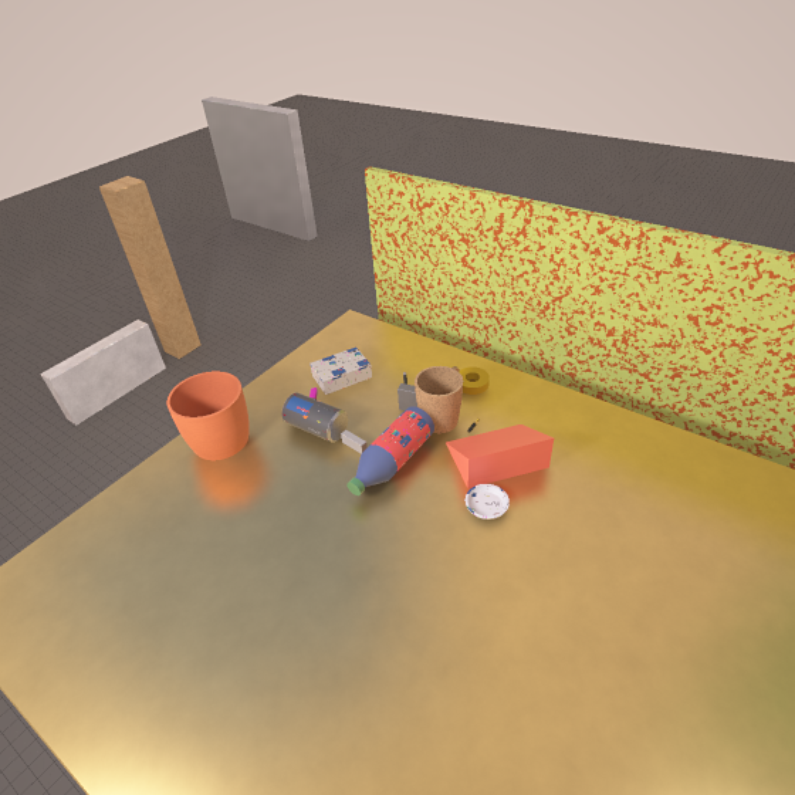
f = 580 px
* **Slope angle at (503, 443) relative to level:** 31°
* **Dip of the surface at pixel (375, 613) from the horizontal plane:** 0°
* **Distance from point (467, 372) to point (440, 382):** 12 cm
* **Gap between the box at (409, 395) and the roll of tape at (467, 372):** 10 cm
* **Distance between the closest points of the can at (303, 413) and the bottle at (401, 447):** 9 cm
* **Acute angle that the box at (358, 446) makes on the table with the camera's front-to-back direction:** 47°
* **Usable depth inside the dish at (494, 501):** 1 cm
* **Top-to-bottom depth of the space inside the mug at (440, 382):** 10 cm
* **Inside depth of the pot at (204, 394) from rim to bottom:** 12 cm
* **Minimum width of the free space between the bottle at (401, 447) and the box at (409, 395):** 5 cm
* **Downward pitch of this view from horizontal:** 41°
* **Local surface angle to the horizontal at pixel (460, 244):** 90°
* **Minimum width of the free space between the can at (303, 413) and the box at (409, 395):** 11 cm
